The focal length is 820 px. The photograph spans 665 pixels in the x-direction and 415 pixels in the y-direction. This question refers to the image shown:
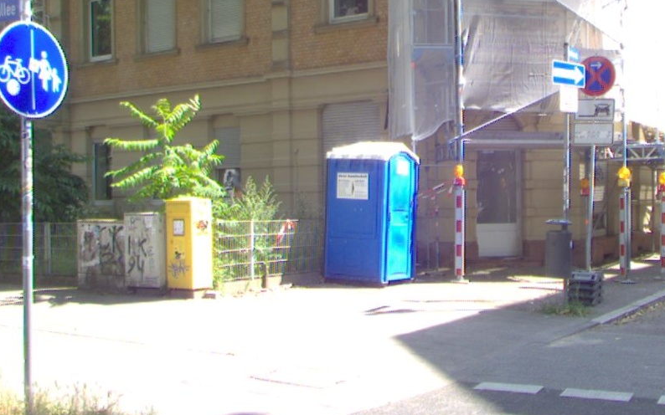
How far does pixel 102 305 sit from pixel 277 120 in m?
8.32

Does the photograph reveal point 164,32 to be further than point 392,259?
Yes

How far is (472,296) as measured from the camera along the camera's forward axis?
12336mm

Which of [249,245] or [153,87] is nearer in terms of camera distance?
[249,245]

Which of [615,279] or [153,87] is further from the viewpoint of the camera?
[153,87]

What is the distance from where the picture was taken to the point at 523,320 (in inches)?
396

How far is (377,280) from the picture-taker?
13.1 meters

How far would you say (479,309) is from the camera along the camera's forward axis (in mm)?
10767

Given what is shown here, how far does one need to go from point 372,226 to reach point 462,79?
174 inches

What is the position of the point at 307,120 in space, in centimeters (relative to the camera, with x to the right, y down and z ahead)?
(-52, -185, 1827)

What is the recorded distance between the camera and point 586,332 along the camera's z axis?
30.9 ft

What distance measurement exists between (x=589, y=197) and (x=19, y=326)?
10723 millimetres

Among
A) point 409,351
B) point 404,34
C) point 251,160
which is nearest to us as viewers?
point 409,351

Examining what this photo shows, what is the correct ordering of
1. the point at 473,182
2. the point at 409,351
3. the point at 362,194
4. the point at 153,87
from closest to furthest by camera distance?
1. the point at 409,351
2. the point at 362,194
3. the point at 473,182
4. the point at 153,87

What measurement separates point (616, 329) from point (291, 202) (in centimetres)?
981

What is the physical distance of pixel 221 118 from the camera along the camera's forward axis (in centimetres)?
2016

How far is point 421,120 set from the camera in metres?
16.5

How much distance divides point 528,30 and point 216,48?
26.1 feet

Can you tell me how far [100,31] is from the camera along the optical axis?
23.2 meters

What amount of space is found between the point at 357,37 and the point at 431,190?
11.8ft

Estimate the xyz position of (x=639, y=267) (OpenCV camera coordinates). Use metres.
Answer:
(6.72, 1.25, 17.56)

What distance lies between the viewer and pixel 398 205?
13.4 meters

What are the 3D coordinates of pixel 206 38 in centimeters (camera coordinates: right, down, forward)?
(-302, -395, 2016)
